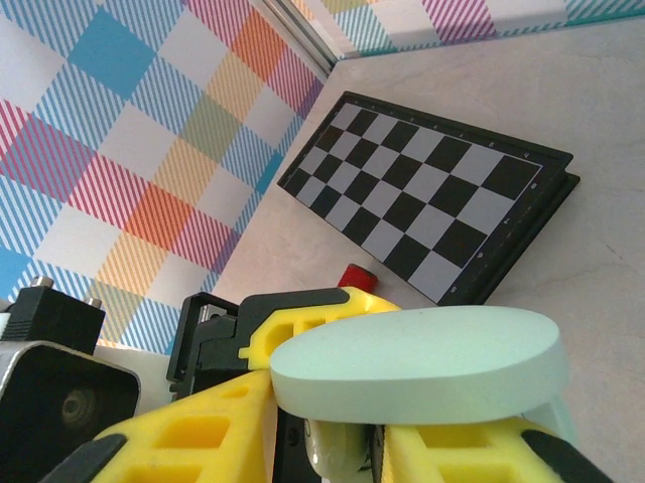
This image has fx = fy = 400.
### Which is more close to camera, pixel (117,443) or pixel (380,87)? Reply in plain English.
Pixel (117,443) is in front.

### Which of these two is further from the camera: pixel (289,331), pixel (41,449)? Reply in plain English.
It would be pixel (289,331).

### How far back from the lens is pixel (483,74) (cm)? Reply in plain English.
The camera is 50.5cm from pixel (483,74).

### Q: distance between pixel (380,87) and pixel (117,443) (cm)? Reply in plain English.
About 64.5cm.

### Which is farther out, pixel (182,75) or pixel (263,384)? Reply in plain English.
Pixel (182,75), I'd say.

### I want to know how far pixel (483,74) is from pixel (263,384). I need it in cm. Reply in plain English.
They're about 53.8cm apart.

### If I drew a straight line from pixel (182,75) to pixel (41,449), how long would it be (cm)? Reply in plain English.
Best guess: 64.4cm.

